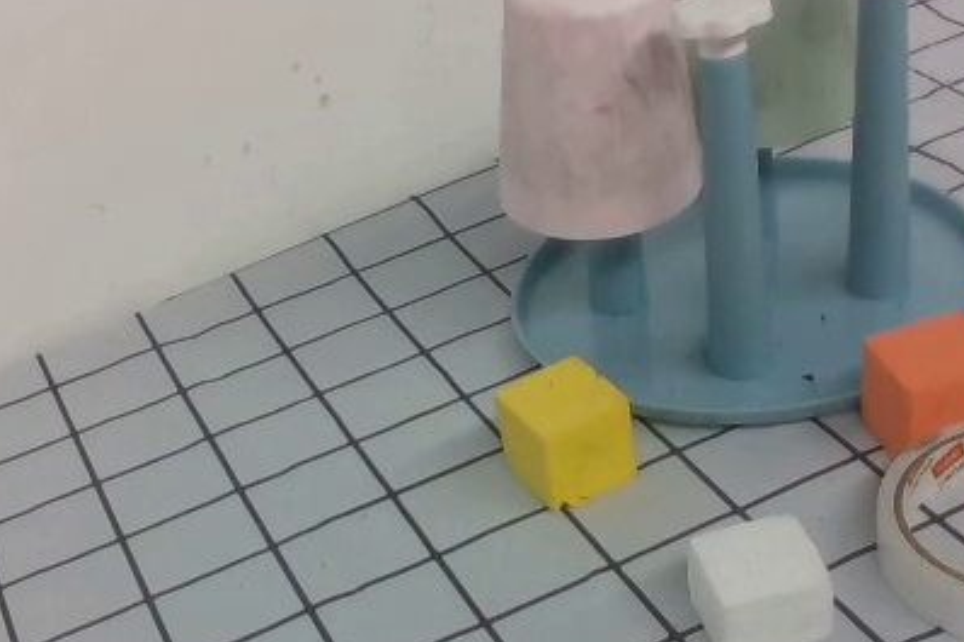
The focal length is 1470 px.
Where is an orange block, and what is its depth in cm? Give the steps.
Position in the image: (933, 374)
Edges: (915, 326), (951, 424)
Size in pixels = sqrt((951 - 915)^2 + (424 - 326)^2) = 104 px
Actual size ≈ 3.7 cm
Distance from the camera = focal length * actual size / size in pixels = 1470 * 3.7 / 104 = 52.3 cm
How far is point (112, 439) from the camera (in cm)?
60.2
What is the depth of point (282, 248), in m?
0.71
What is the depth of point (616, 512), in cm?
51.2
